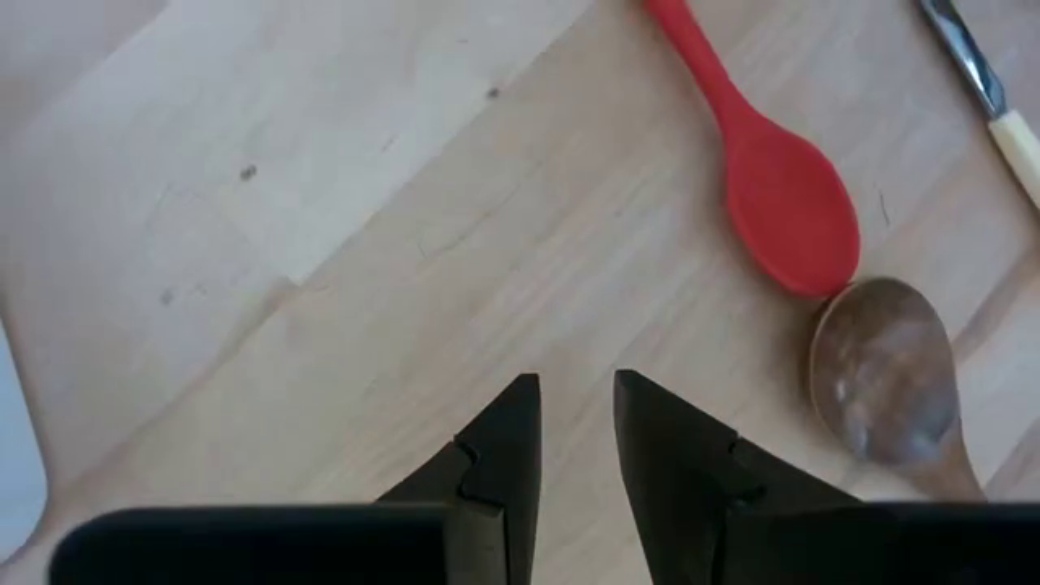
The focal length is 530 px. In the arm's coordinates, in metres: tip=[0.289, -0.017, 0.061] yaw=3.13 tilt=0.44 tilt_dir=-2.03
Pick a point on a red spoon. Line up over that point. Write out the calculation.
Red spoon: pixel (792, 213)
Going straight down, the gripper lands at: (515, 364)
Gap right in the picture ≈ 0.093 m
Gap up in the picture ≈ 0.051 m
Picture right, in the arm's axes = (cos(yaw), sin(yaw)) = (cos(3.13), sin(3.13)) = (-1.000, 0.012)
Picture up, in the arm's axes = (-sin(yaw), cos(yaw)) = (-0.012, -1.000)
Move = gap right · picture right + gap up · picture up = 0.093 · (-1.000, 0.012) + 0.051 · (-0.012, -1.000) = (-0.094, -0.050) m
Target = tip + move = (0.289, -0.017) + (-0.094, -0.050) = (0.195, -0.067) m
Distance to move = √((-0.094)² + (-0.050)²) = 0.106 m
Lined up before moving (within 0.02 m)? 0.106 ≥ 0.02, so no
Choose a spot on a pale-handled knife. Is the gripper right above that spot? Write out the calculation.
Pale-handled knife: pixel (1009, 129)
Going straight down, the gripper lands at: (515, 364)
Gap right in the picture ≈ 0.191 m
Gap up in the picture ≈ 0.087 m
Picture right, in the arm's axes = (cos(yaw), sin(yaw)) = (cos(3.13), sin(3.13)) = (-1.000, 0.012)
Picture up, in the arm's axes = (-sin(yaw), cos(yaw)) = (-0.012, -1.000)
Move = gap right · picture right + gap up · picture up = 0.191 · (-1.000, 0.012) + 0.087 · (-0.012, -1.000) = (-0.192, -0.085) m
Target = tip + move = (0.289, -0.017) + (-0.192, -0.085) = (0.097, -0.102) m
Distance to move = √((-0.192)² + (-0.085)²) = 0.210 m
Lined up (within 0.02 m)? 0.210 ≥ 0.02, so no
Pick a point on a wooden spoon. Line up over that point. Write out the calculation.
Wooden spoon: pixel (883, 372)
Going straight down, the gripper lands at: (515, 364)
Gap right in the picture ≈ 0.121 m
Gap up in the picture ≈ -0.004 m
Picture right, in the arm's axes = (cos(yaw), sin(yaw)) = (cos(3.13), sin(3.13)) = (-1.000, 0.012)
Picture up, in the arm's axes = (-sin(yaw), cos(yaw)) = (-0.012, -1.000)
Move = gap right · picture right + gap up · picture up = 0.121 · (-1.000, 0.012) + (-0.004) · (-0.012, -1.000) = (-0.121, 0.005) m
Target = tip + move = (0.289, -0.017) + (-0.121, 0.005) = (0.168, -0.012) m
Distance to move = √((-0.121)² + 0.005²) = 0.121 m
Lined up before moving (within 0.02 m)? 0.121 ≥ 0.02, so no
